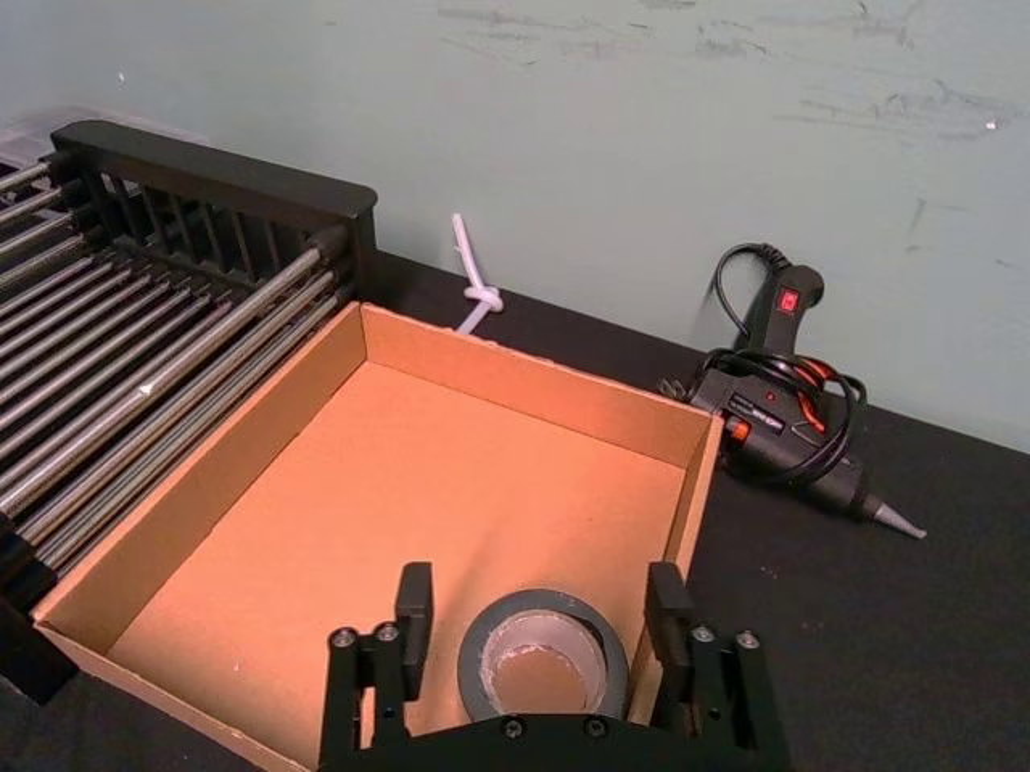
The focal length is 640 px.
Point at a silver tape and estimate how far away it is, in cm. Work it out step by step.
Pixel: (543, 607)
Endpoints: (458, 656), (624, 652)
Size in pixels = sqrt((624 - 458)^2 + (656 - 652)^2) = 166 px
Physical size ≈ 5.7 cm
Depth = focal length * physical size / size in pixels = 640 * 5.7 / 166 = 22.0 cm
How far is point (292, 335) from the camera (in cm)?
30.7
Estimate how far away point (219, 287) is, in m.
0.39
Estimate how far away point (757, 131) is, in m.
0.31
